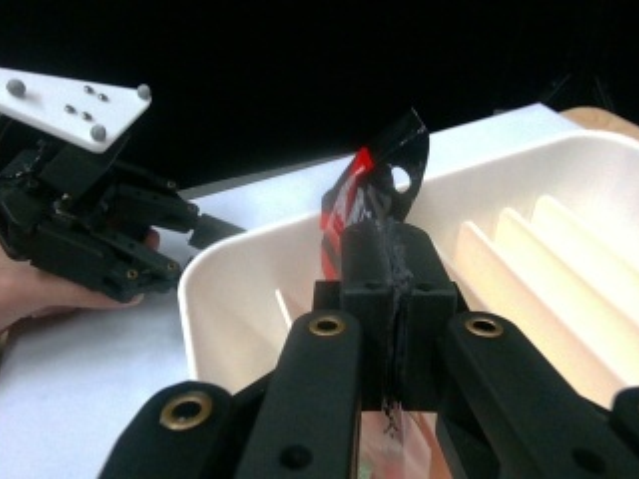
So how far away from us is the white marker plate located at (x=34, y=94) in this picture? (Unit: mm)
About 192 mm.

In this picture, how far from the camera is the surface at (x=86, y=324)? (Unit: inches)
Roughly 11.4 in.

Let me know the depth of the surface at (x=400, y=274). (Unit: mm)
Its depth is about 86 mm.

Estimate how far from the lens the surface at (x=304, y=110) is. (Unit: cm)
Maybe 109.1 cm.

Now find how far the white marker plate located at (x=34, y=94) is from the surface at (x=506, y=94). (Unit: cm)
About 136.8 cm apart.

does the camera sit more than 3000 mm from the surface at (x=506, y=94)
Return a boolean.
false

